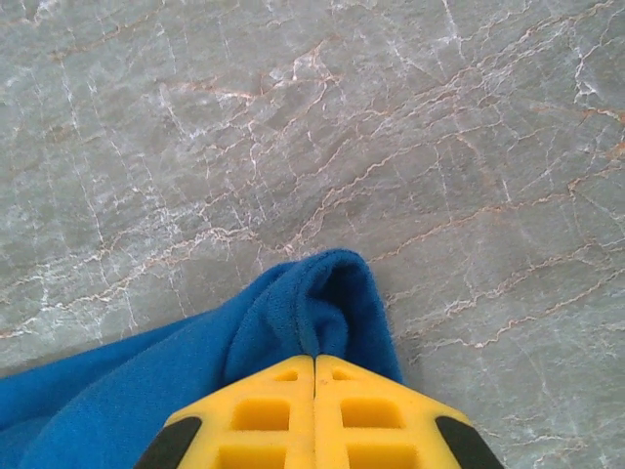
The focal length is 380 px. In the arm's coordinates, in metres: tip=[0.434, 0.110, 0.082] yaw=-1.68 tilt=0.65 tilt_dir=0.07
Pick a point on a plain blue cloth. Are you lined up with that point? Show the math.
Plain blue cloth: pixel (90, 409)
Spot straight below the gripper: (333, 352)
Error right in the picture ≈ -0.087 m
Error up in the picture ≈ -0.021 m
Picture right, in the arm's axes = (cos(yaw), sin(yaw)) = (cos(-1.68), sin(-1.68)) = (-0.109, -0.994)
Picture up, in the arm's axes = (-sin(yaw), cos(yaw)) = (0.994, -0.109)
Move = error right * picture right + error up * picture up = -0.087 * (-0.109, -0.994) + (-0.021) * (0.994, -0.109) = (-0.011, 0.089) m
New position = tip + move = (0.434, 0.110) + (-0.011, 0.089) = (0.423, 0.199) m
Distance to move = sqrt((-0.011)^2 + 0.089^2) = 0.090 m
Lined up (within 0.02 m)? 0.090 >= 0.02, so no
